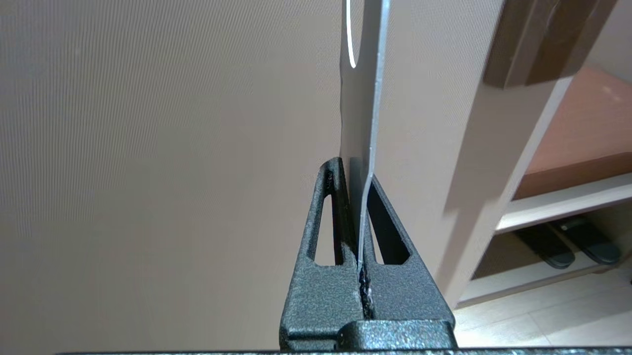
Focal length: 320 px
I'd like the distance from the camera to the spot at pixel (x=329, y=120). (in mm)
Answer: 252
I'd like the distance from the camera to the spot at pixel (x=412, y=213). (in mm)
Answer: 373
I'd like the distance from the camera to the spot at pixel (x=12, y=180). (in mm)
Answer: 218
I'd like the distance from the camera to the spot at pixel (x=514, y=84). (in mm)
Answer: 250
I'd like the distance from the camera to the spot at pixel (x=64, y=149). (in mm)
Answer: 213
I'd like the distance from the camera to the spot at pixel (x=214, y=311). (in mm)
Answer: 406
